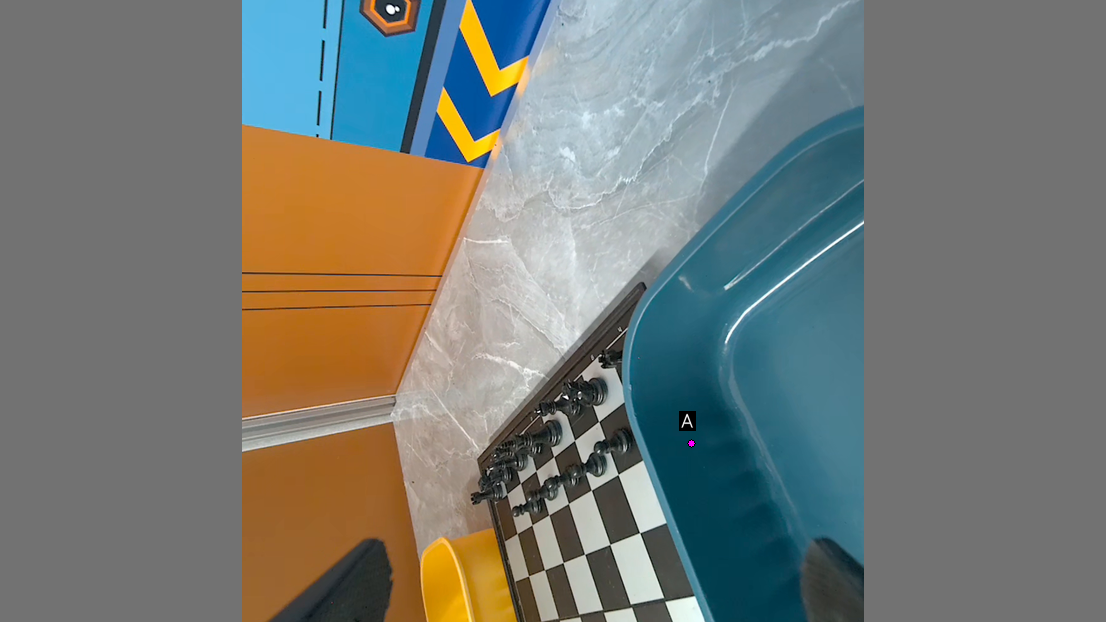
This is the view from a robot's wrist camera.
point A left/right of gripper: right
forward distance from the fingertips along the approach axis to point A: 9.8 centimeters
